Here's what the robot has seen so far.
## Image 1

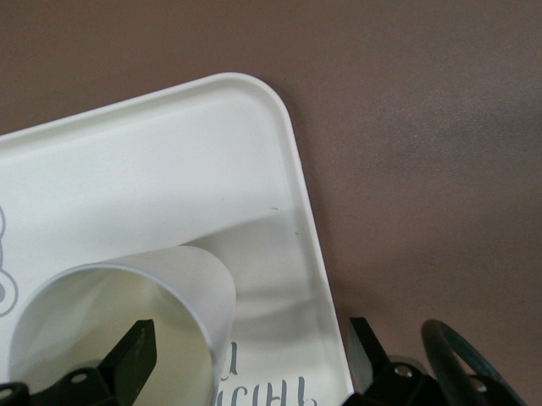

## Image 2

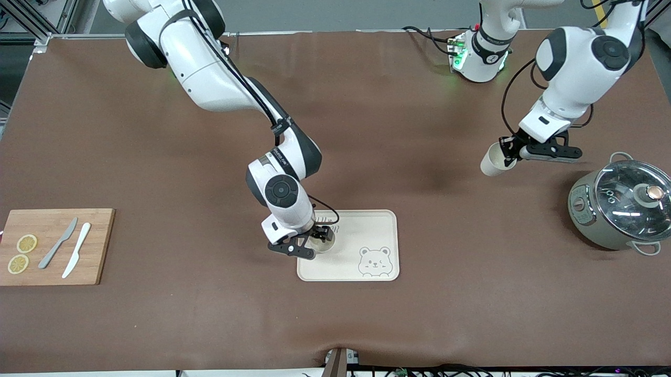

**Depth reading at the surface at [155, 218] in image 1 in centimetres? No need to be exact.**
Looks like 19 centimeters.

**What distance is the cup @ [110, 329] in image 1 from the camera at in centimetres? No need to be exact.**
16 centimeters from the camera.

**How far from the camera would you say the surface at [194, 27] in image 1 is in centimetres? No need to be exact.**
About 18 centimeters.

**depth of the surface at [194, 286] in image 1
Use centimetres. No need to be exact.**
It's roughly 13 centimeters from the lens.

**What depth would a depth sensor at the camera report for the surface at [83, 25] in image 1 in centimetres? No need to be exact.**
About 19 centimeters.

